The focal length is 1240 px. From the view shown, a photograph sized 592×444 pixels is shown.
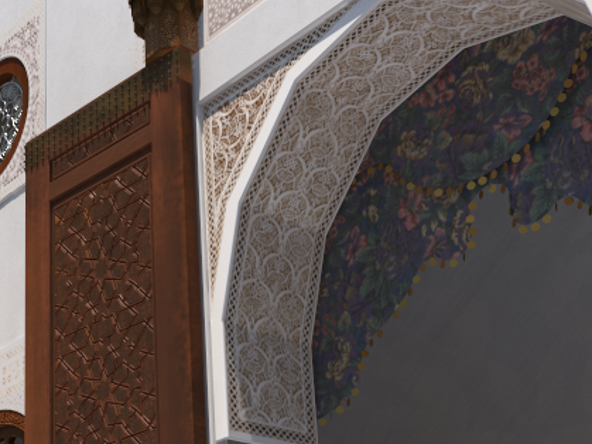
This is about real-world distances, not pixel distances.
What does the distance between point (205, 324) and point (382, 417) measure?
9.40ft

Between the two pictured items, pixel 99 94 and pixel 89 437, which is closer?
pixel 89 437

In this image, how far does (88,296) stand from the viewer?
2.87 m

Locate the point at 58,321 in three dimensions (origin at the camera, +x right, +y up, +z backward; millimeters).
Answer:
(-564, -235, -2917)

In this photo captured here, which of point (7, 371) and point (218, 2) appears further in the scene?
point (7, 371)

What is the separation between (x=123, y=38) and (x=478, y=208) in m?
2.44

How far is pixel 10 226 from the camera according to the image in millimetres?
3428

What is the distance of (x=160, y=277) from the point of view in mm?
2704

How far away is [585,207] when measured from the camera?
193 inches

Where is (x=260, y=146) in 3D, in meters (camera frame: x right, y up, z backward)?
(-0.08, 0.16, -2.67)

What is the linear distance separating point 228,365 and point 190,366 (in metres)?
0.08

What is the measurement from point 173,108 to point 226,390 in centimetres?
68

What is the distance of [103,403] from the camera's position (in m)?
2.72

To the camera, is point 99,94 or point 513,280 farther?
point 513,280

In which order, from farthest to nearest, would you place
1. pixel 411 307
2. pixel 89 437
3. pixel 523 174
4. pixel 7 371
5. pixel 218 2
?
pixel 411 307 → pixel 7 371 → pixel 218 2 → pixel 89 437 → pixel 523 174

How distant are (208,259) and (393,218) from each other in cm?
41

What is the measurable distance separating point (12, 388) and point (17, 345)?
0.37 feet

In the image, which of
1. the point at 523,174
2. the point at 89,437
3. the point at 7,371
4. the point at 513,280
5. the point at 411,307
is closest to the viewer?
the point at 523,174

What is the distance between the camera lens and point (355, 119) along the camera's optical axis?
2772 mm

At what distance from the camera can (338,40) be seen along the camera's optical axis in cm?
258

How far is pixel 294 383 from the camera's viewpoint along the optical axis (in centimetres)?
270

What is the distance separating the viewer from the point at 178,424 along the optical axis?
253cm

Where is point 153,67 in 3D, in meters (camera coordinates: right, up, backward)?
(-0.33, 0.35, -2.94)
